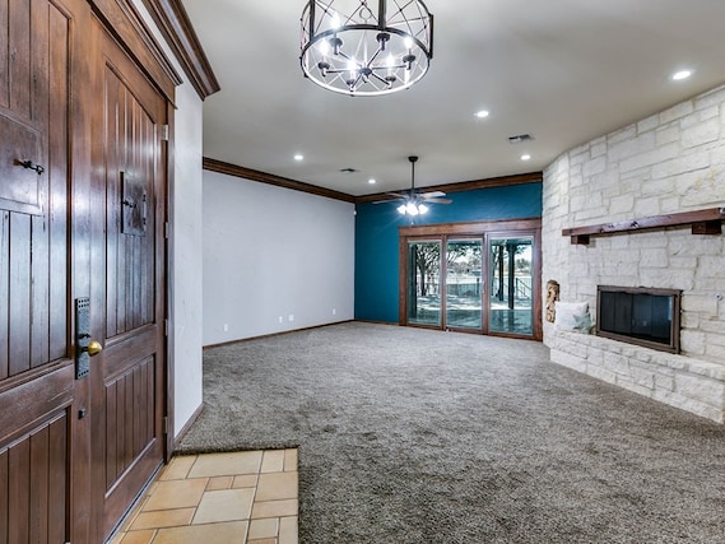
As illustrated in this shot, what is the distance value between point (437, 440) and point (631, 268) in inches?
122

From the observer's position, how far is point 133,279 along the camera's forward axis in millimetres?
2066

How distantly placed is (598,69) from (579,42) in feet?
1.73

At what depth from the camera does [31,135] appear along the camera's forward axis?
1254 mm

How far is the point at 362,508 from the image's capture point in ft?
6.75

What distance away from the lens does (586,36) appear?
2.71 meters

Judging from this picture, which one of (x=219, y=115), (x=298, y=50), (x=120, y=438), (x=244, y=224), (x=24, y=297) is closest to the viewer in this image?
(x=24, y=297)

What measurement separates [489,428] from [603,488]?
0.87m

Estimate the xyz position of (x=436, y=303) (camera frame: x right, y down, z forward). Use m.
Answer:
(1.46, 0.63, 7.90)

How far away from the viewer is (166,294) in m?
2.50

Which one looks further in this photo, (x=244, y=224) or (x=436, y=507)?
(x=244, y=224)

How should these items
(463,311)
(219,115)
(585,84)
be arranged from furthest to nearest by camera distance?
(463,311)
(219,115)
(585,84)

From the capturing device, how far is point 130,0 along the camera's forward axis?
193 centimetres

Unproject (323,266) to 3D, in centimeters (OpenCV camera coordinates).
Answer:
(-80, -10, 799)

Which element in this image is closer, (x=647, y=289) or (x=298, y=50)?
(x=298, y=50)

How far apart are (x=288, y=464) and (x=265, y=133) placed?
11.8ft

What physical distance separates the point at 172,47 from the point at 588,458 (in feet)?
12.5

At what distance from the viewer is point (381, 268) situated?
8.48m

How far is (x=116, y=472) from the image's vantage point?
187 cm

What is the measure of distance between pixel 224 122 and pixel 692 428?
16.7 feet

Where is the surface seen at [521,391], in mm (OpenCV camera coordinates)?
(1572, 1186, 3953)

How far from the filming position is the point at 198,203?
318cm

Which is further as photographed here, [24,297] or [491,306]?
[491,306]
